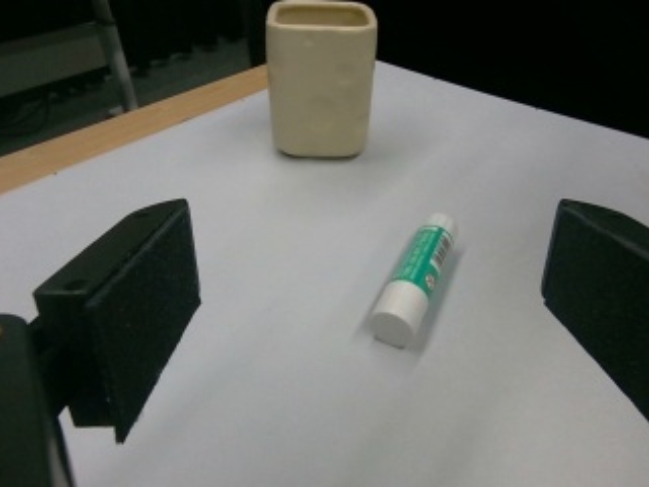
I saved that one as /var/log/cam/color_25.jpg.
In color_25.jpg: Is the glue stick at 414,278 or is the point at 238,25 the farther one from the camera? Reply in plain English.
The point at 238,25, it's more distant.
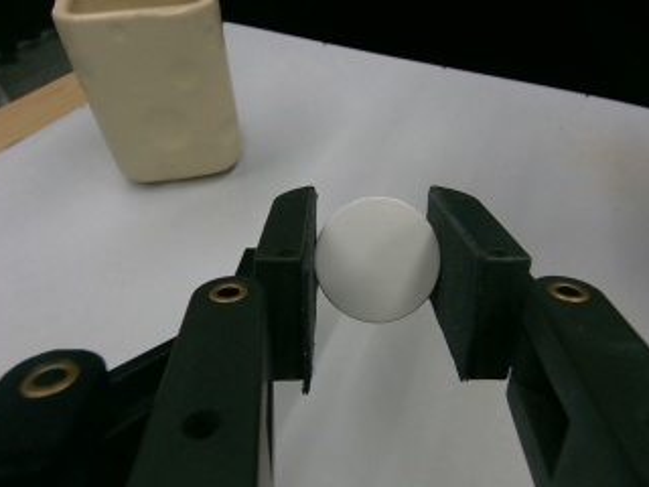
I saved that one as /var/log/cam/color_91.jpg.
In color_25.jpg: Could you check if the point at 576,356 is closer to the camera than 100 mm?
no
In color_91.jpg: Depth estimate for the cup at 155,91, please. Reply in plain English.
Approximately 246 mm.
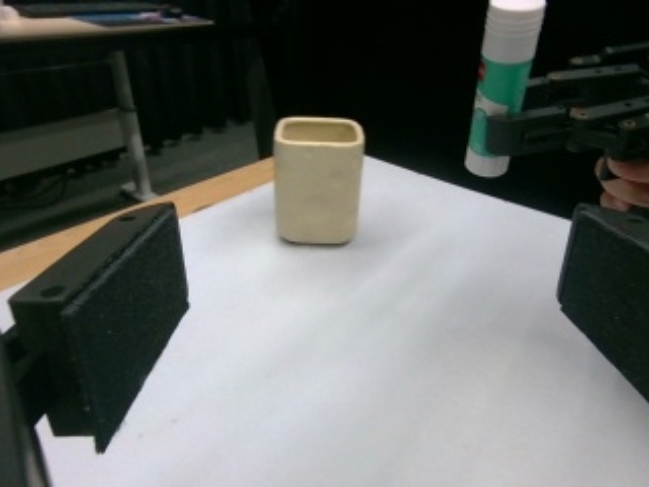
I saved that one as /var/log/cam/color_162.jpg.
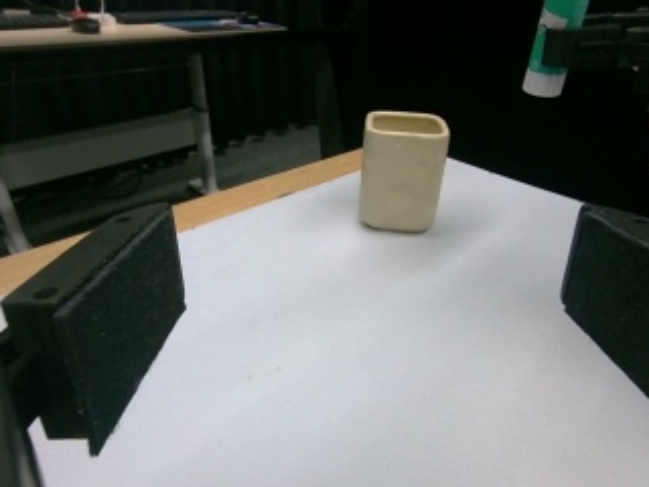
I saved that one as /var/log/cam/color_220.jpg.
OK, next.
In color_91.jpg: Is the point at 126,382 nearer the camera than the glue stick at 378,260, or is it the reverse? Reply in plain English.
That would be the point at 126,382.
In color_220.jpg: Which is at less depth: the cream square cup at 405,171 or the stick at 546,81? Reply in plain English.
It looks like the stick is nearer.
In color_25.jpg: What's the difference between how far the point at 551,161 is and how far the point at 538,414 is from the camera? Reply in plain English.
Just about 178 mm.
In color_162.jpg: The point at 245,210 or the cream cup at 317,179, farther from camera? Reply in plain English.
The point at 245,210 is more distant.
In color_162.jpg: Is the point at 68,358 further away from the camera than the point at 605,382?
no
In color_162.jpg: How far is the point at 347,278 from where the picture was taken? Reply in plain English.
Maybe 401 mm.
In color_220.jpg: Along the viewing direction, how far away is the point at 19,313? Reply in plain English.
Depth: 62 mm.
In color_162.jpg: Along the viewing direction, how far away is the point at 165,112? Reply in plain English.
About 2326 mm from the camera.
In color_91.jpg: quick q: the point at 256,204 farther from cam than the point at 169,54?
yes
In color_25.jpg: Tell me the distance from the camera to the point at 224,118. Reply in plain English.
Its depth is about 436 mm.
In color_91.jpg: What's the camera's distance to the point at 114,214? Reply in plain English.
279 mm, roughly.
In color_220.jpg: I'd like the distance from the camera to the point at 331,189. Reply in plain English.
Maybe 558 mm.
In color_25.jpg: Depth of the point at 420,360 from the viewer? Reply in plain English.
The point at 420,360 sits about 230 mm away.
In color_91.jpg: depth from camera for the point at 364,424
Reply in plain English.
It's roughly 184 mm from the lens.
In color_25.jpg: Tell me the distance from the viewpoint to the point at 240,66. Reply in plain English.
Roughly 2343 mm.
